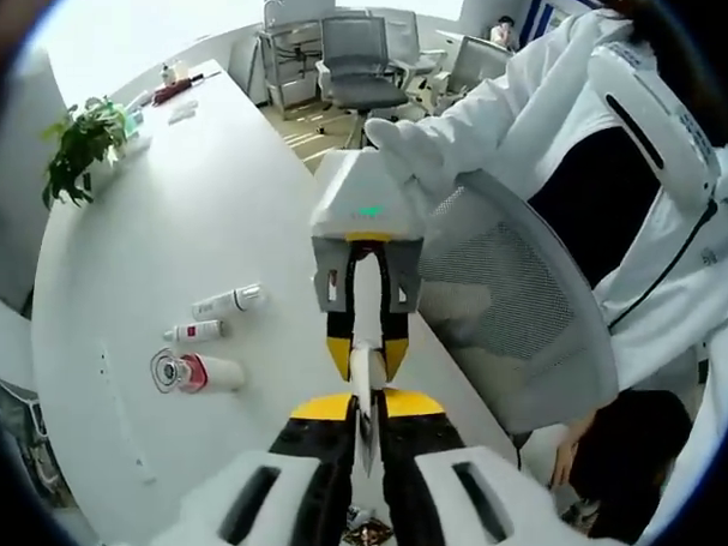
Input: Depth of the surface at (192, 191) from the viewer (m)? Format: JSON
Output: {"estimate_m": 0.453}
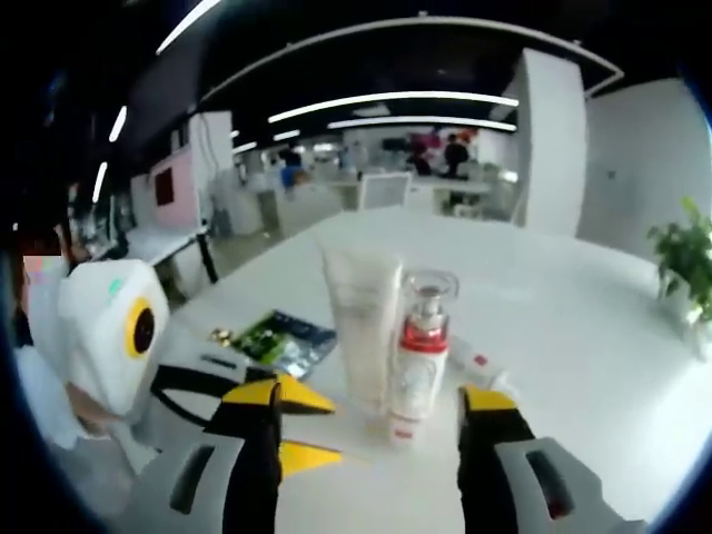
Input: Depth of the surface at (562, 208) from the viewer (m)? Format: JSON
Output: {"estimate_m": 1.974}
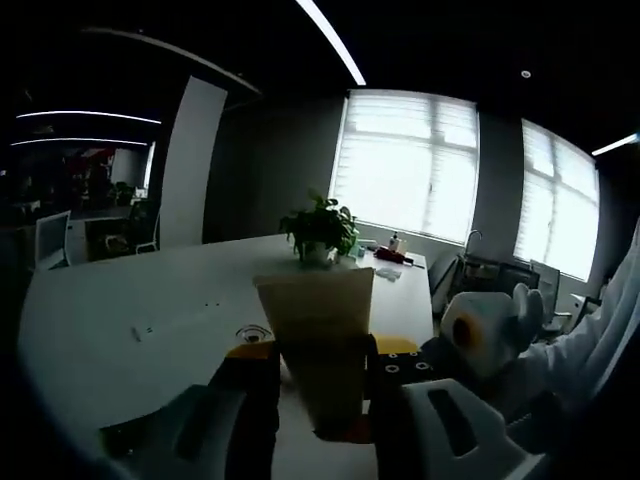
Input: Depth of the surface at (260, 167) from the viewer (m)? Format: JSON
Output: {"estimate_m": 3.057}
